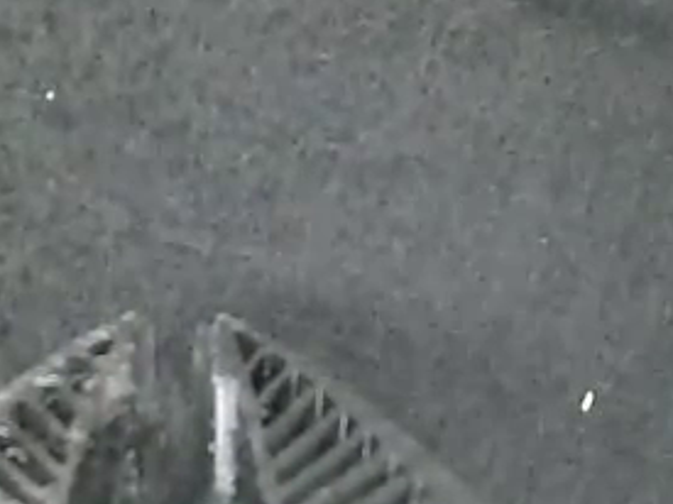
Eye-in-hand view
### Straight-line distance, the spot at column 573, row 138 to the spot at column 170, row 265?
A. 4.6 in
B. 2.2 in
B.

### What is the distance between the camera and the spot at column 573, row 138?
A. 14.6 in
B. 9.3 in
C. 23.0 in
D. 5.9 in
D.

### Depth reading at the spot at column 431, row 255?
A. 2.7 in
B. 0.6 in
C. 1.3 in
D. 5.7 in
D.

### Depth estimate for the spot at column 495, row 174, please.
A. 1.8 in
B. 5.8 in
C. 3.3 in
B.

### Say the depth of the spot at column 610, row 363.
A. 5.9 in
B. 3.7 in
A.

### Compute the norm of the vector from the spot at column 431, row 255 to the spot at column 152, row 99.
A. 1.6 in
B. 3.5 in
A.

### Next, the distance between the spot at column 108, row 91 and the spot at column 495, row 174.
A. 4.1 in
B. 8.3 in
C. 2.0 in
C.

### Please report the distance between the lens and the spot at column 152, row 99.
A. 10.3 in
B. 2.7 in
C. 5.3 in
C.

